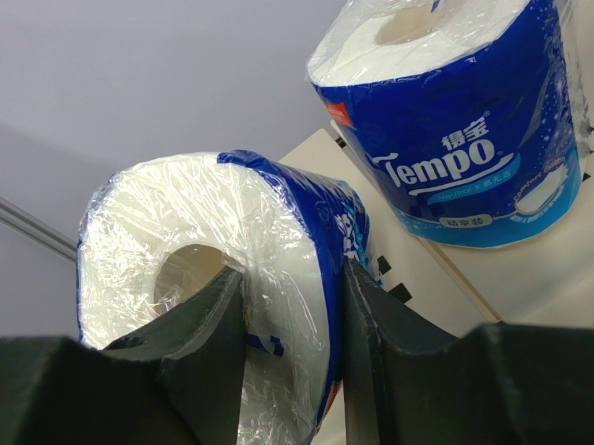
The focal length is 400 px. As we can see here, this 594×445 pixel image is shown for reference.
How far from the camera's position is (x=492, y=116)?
14.6 cm

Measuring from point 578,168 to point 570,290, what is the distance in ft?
0.19

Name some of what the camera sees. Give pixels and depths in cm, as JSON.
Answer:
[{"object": "held roll", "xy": [180, 269], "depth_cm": 13.6}, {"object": "top tier", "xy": [551, 269], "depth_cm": 18.6}]

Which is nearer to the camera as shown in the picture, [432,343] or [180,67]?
[432,343]

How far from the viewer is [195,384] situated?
73 millimetres

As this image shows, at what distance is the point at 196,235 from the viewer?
0.12m

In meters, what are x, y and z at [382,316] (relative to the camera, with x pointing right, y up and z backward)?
(0.019, -0.021, -0.089)

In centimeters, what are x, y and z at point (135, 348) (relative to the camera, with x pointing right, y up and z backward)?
(-2.8, -2.2, -6.9)

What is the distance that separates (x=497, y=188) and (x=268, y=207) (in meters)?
0.11

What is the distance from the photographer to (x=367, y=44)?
167mm

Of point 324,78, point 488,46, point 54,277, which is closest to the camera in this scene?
point 488,46

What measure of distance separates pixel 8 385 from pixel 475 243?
20.6 centimetres

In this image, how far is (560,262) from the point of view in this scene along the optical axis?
185 mm

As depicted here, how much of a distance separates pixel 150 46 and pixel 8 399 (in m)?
0.52

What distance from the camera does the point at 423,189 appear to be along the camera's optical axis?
7.23 inches

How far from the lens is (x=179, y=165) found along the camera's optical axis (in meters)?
0.12

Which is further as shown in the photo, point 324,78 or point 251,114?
point 251,114

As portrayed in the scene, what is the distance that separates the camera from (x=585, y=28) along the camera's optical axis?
0.851ft
